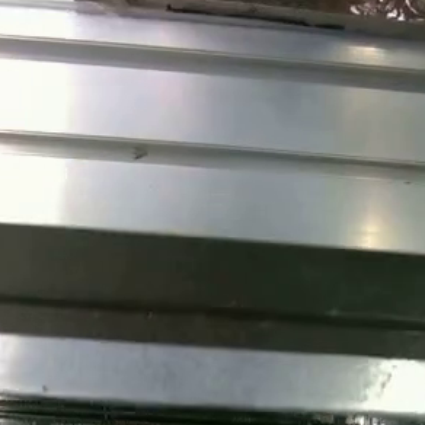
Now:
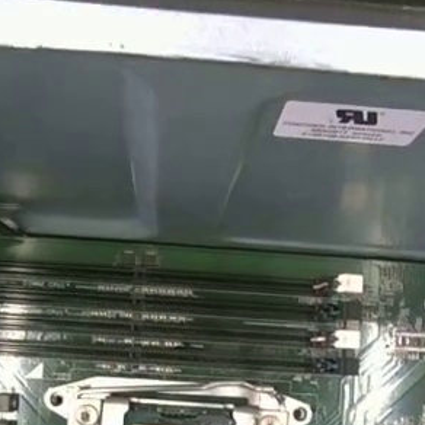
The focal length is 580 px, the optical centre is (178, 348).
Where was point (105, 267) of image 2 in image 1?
hidden
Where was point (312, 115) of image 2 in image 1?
hidden
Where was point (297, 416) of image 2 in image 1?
out of view
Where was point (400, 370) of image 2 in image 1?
out of view
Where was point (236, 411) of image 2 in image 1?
out of view
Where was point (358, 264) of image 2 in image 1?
hidden
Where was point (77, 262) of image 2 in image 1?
hidden
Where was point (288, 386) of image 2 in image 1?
out of view
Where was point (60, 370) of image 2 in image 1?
out of view
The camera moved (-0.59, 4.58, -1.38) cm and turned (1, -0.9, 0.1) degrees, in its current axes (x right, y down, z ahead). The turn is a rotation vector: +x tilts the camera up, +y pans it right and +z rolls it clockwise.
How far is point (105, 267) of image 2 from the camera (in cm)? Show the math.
In image 1: hidden, so can't triangulate
Depth by eye ≈ 22.3 cm
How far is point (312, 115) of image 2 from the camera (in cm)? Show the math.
In image 1: hidden, so can't triangulate
Depth by eye ≈ 11.5 cm
